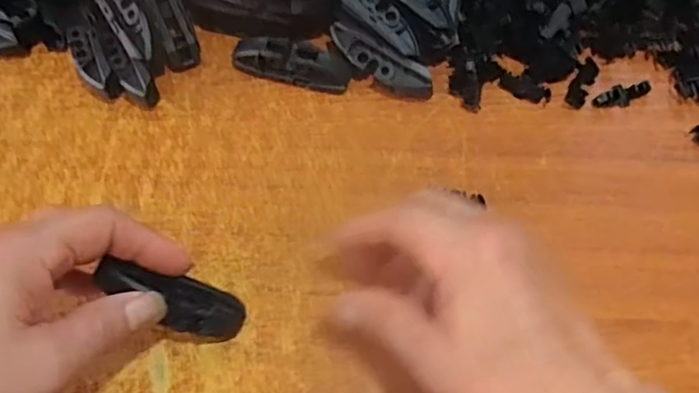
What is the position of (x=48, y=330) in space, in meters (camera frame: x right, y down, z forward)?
(-0.116, 0.052, 0.248)

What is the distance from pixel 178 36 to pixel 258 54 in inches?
2.20

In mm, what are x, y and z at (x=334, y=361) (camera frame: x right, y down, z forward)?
(-7, 82, 319)

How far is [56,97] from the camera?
15.46 inches

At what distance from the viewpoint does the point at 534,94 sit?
0.39 m

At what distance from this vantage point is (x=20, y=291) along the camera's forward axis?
0.24 m

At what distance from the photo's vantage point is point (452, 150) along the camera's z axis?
373mm

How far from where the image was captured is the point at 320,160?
37.0cm

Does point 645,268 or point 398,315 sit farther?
point 645,268

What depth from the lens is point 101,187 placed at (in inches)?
14.31

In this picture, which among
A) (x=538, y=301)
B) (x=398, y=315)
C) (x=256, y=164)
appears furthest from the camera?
(x=256, y=164)

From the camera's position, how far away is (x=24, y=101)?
0.39 metres

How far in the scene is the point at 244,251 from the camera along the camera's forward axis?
346 mm

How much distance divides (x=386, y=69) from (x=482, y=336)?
19.5 centimetres

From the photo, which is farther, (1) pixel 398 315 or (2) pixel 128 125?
(2) pixel 128 125

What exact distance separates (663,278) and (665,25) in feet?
0.54

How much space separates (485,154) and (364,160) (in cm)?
7.0

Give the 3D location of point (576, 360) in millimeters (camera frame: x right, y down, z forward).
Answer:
(83, 60, 234)

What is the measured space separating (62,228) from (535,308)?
0.620 feet

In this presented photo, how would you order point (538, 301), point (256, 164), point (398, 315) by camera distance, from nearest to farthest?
point (538, 301) < point (398, 315) < point (256, 164)

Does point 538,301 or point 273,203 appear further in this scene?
point 273,203

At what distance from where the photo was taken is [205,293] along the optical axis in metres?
0.31

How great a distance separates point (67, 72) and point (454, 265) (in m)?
0.29
